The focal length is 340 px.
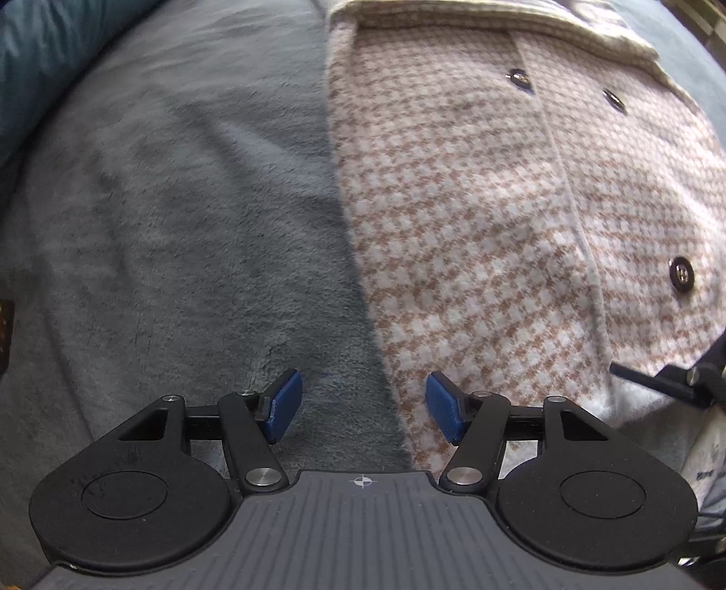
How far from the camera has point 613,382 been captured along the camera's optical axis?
152mm

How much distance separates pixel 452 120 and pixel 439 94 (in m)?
0.03

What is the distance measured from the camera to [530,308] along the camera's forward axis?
0.17 m

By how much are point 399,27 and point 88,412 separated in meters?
0.40

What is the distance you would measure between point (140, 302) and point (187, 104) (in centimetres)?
18.1

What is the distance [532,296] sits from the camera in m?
0.18

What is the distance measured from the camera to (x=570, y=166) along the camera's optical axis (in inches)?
7.36

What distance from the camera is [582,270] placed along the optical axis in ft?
0.55

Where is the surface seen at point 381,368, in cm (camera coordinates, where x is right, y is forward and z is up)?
(0.9, 17.7, -3.7)

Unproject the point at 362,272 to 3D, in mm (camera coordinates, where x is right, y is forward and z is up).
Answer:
(-1, 178, 14)

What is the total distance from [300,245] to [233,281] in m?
0.04

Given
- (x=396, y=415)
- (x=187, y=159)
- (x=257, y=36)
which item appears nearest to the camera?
(x=396, y=415)

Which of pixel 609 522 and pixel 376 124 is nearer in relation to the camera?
pixel 609 522

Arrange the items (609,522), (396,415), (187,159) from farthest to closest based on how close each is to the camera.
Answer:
(187,159) > (396,415) > (609,522)

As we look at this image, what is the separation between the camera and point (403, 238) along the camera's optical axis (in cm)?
18.1

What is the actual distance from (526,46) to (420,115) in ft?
0.49

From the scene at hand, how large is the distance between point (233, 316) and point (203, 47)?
12.31 inches

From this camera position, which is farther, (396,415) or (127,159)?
(127,159)

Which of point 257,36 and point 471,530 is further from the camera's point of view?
point 257,36

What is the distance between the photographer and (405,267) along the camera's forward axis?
0.18 m

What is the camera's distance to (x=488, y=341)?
171 millimetres

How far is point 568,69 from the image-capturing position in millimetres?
217

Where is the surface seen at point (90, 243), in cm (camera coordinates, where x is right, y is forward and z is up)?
(-21.7, 20.2, 4.4)
